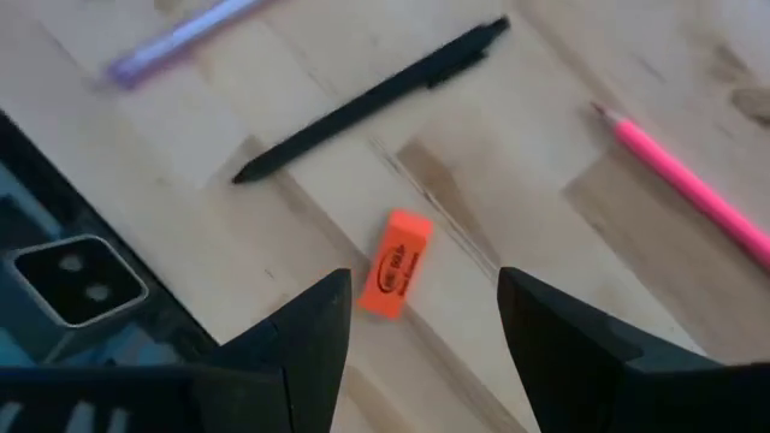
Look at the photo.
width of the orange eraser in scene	2.0 cm.
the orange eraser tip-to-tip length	5.2 cm.
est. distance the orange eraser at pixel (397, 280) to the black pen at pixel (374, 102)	8.3 cm.
